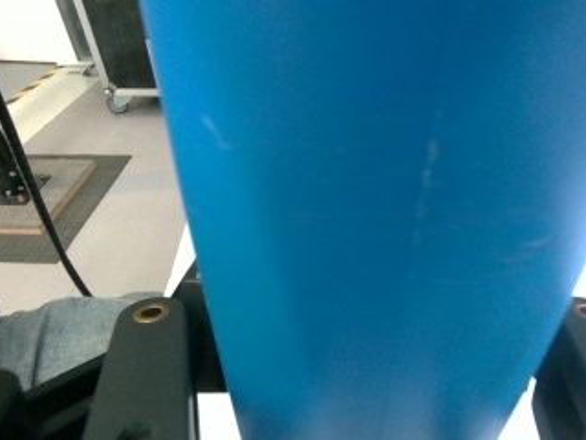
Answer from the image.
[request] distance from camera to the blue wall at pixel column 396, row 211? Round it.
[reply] 0.04 meters
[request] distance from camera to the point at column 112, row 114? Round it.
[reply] 2.04 meters
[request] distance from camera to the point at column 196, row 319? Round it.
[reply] 0.08 meters
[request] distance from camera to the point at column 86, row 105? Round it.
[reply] 2.14 meters
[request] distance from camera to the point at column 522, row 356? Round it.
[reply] 0.06 meters
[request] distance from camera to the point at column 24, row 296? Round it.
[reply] 1.08 meters
